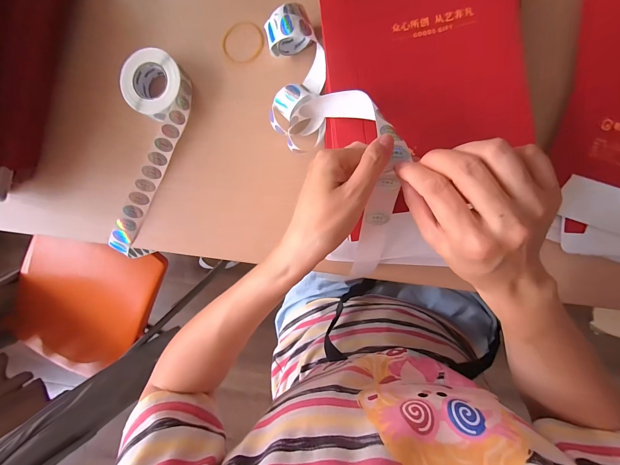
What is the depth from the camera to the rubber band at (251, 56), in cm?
34.1
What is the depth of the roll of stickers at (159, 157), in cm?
34.9
